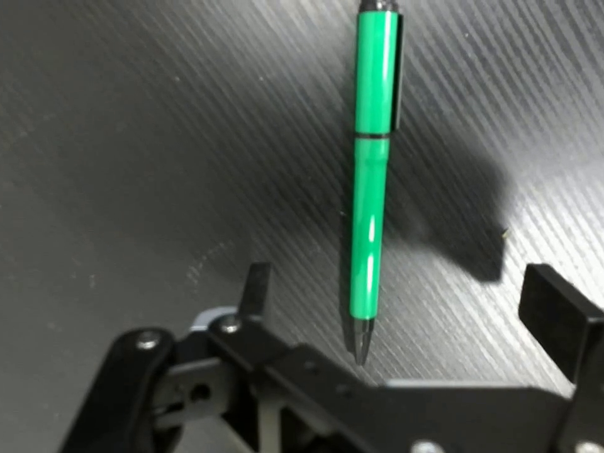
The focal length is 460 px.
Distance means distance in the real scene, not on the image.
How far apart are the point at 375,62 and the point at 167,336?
9.7cm

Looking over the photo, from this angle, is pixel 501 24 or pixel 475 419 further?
pixel 501 24

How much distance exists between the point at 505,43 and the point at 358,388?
119mm

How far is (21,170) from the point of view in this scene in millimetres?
159

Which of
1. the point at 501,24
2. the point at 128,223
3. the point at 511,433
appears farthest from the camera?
the point at 128,223

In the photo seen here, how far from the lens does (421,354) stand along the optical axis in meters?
0.18

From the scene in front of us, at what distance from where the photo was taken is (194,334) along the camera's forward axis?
0.396 feet

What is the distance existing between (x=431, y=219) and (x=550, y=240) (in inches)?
1.74

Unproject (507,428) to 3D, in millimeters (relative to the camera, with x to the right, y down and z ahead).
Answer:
(38, 37, 84)

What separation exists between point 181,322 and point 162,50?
0.317 ft

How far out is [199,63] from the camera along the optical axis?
0.15 metres

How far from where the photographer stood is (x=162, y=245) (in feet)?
0.55

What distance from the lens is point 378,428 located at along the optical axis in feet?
0.24

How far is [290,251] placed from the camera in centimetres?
16.7

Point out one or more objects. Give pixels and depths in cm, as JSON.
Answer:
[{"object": "green pen", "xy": [369, 189], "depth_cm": 15.0}]

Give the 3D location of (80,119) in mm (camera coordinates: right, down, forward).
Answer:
(-73, -35, 154)

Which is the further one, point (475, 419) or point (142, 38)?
point (142, 38)

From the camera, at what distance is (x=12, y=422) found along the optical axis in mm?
190
